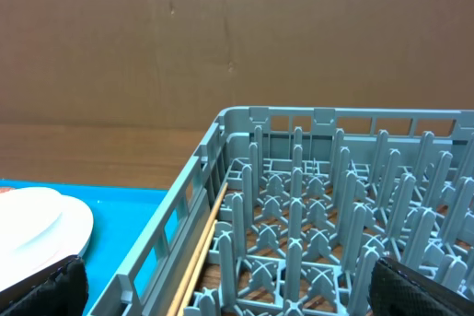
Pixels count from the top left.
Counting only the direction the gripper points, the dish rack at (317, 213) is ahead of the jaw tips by 22.4 centimeters.
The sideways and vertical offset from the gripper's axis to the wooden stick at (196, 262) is 3.2 centimeters to the left and 14.1 centimeters down.
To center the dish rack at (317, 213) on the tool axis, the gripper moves 10.4 centimeters to the right and 12.9 centimeters down.
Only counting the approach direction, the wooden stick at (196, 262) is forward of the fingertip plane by 15.6 centimeters.
